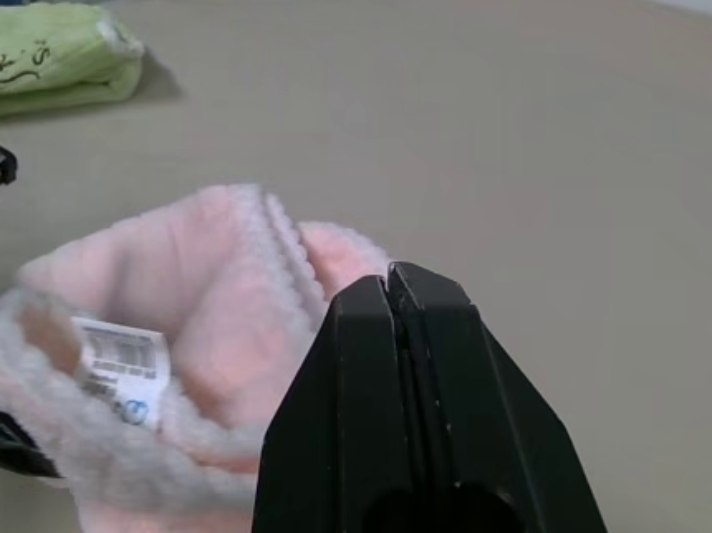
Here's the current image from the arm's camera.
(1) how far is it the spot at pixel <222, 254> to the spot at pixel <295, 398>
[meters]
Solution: Somewhere around 0.126 meters.
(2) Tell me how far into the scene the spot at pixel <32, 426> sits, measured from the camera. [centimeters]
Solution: Its depth is about 12.7 centimeters.
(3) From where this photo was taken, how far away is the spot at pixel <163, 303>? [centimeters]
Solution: I'd say 18.0 centimeters.
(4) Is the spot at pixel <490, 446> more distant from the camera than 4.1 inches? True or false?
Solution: False.
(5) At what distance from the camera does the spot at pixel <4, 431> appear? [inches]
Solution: Roughly 6.1 inches from the viewpoint.
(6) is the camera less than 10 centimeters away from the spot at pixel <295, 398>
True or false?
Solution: True.
